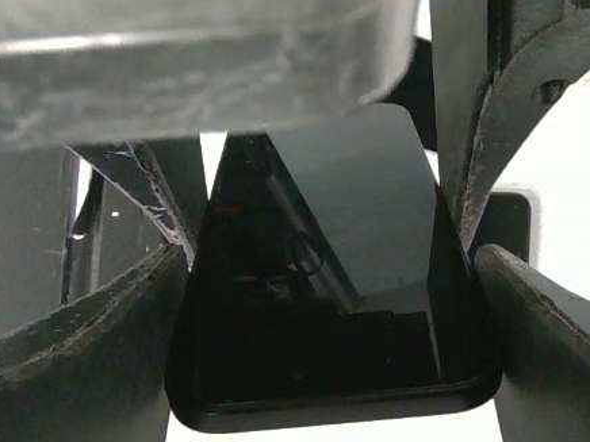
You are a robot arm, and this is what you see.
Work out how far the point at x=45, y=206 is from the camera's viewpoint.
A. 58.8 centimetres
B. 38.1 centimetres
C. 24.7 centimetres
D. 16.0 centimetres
B
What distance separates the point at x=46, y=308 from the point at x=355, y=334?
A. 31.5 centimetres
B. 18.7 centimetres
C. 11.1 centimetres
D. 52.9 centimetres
A
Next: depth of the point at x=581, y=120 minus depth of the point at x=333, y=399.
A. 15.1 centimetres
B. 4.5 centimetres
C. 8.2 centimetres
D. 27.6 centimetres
D
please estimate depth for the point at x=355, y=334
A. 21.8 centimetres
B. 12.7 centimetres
B
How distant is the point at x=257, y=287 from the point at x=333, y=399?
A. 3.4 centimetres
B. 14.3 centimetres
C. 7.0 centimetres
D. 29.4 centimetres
A
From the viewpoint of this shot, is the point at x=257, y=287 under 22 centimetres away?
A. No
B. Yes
B
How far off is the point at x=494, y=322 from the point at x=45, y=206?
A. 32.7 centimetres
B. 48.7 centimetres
A
